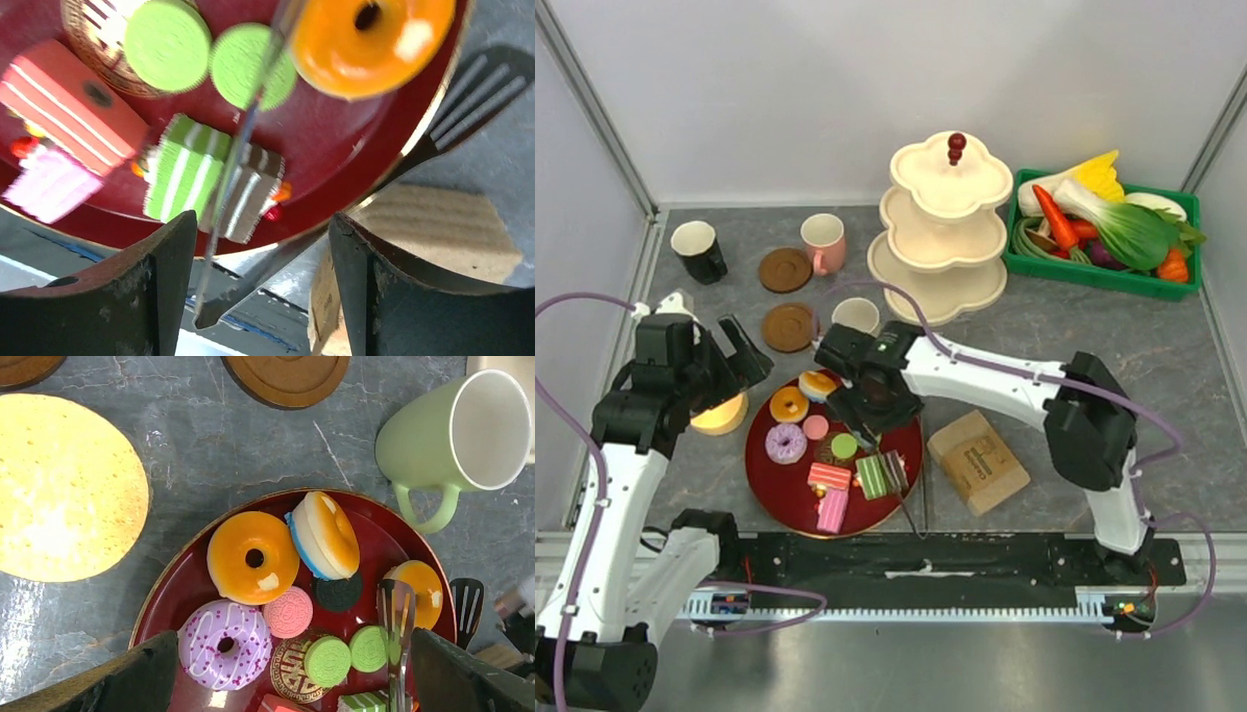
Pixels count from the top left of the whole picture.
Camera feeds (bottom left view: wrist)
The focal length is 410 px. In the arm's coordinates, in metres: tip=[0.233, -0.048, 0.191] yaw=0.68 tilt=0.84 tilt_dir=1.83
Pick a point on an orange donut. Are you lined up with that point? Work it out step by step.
Orange donut: at (422, 589)
Going straight down, the gripper lands at: (198, 585)
Offset right in the picture ≈ 0.192 m
Offset up in the picture ≈ -0.010 m
Picture right, in the arm's axes = (cos(yaw), sin(yaw)) = (cos(0.68), sin(0.68)) = (0.778, 0.629)
Picture up, in the arm's axes = (-sin(yaw), cos(yaw)) = (-0.629, 0.778)
Move = offset right × picture right + offset up × picture up = 0.192 × (0.778, 0.629) + (-0.010) × (-0.629, 0.778) = (0.156, 0.113) m
Target = tip + move = (0.233, -0.048) + (0.156, 0.113) = (0.389, 0.065) m
Length of the move = √(0.156² + 0.113²) = 0.193 m
Lined up (within 0.02 m)? 0.193 ≥ 0.02, so no
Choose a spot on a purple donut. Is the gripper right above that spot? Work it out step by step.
Purple donut: at (224, 644)
Going straight down, the gripper lands at: (198, 585)
Offset right in the picture ≈ 0.018 m
Offset up in the picture ≈ -0.046 m
Picture right, in the arm's axes = (cos(yaw), sin(yaw)) = (cos(0.68), sin(0.68)) = (0.778, 0.629)
Picture up, in the arm's axes = (-sin(yaw), cos(yaw)) = (-0.629, 0.778)
Move = offset right × picture right + offset up × picture up = 0.018 × (0.778, 0.629) + (-0.046) × (-0.629, 0.778) = (0.043, -0.024) m
Target = tip + move = (0.233, -0.048) + (0.043, -0.024) = (0.276, -0.072) m
Length of the move = √(0.043² + (-0.024)²) = 0.049 m
Lined up (within 0.02 m)? 0.049 ≥ 0.02, so no
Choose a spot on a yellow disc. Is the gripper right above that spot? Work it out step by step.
Yellow disc: at (47, 485)
Going straight down, the gripper lands at: (198, 585)
Offset right in the picture ≈ -0.090 m
Offset up in the picture ≈ 0.065 m
Picture right, in the arm's axes = (cos(yaw), sin(yaw)) = (cos(0.68), sin(0.68)) = (0.778, 0.629)
Picture up, in the arm's axes = (-sin(yaw), cos(yaw)) = (-0.629, 0.778)
Move = offset right × picture right + offset up × picture up = -0.090 × (0.778, 0.629) + 0.065 × (-0.629, 0.778) = (-0.111, -0.006) m
Target = tip + move = (0.233, -0.048) + (-0.111, -0.006) = (0.122, -0.054) m
Length of the move = √((-0.111)² + (-0.006)²) = 0.111 m
Lined up (within 0.02 m)? 0.111 ≥ 0.02, so no
